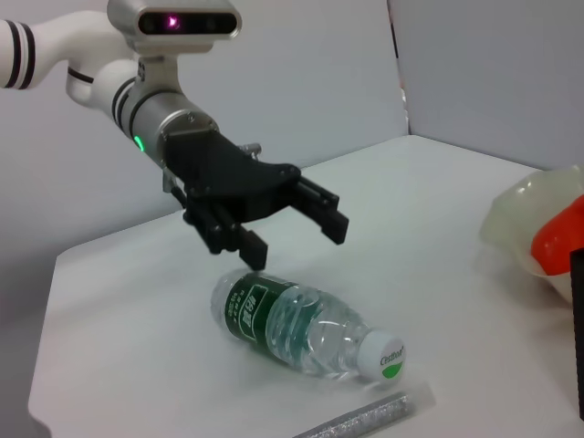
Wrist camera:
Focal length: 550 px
- How much distance separates the camera from the spot at pixel (102,126) in cm? Answer in JSON.
- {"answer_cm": 81.3}
- The spot at pixel (563,288) is it farther from camera than the spot at pixel (551,406)? Answer in JSON.
- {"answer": true}
- ok so the spot at pixel (339,416) and the spot at pixel (65,404), which one is further away from the camera in this shot
Answer in JSON.
- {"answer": "spot at pixel (65,404)"}
